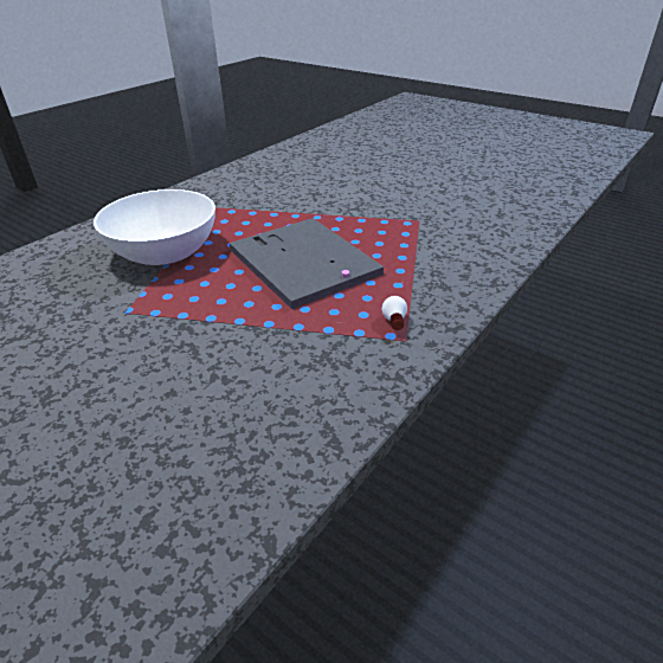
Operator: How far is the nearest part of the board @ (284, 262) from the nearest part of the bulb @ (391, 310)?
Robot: 81 mm
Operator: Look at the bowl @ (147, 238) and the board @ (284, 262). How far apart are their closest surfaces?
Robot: 35 mm
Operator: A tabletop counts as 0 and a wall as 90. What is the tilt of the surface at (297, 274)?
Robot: 0°
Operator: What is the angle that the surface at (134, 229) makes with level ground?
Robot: 49°
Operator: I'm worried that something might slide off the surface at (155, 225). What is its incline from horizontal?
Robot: 45°
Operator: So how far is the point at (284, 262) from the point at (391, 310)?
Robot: 210 mm
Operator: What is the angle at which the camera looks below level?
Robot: 38°
